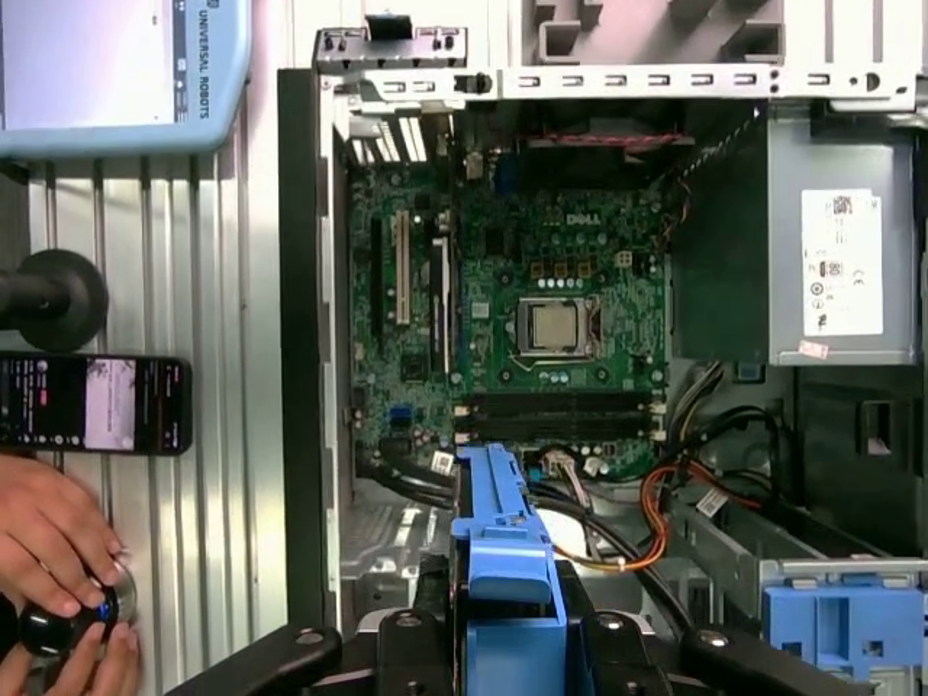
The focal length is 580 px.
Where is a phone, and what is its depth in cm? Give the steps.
Pixel: (123, 405)
Edge pixels: (94, 451), (97, 356)
Size in pixels = sqrt((97 - 94)^2 + (451 - 356)^2) = 95 px
Real size ≈ 7.7 cm
Depth = focal length * real size / size in pixels = 580 * 7.7 / 95 = 47.0 cm
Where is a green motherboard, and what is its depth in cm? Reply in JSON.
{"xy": [503, 303], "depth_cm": 44.5}
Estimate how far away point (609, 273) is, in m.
0.44
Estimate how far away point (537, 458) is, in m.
0.43
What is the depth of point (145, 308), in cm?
46.5
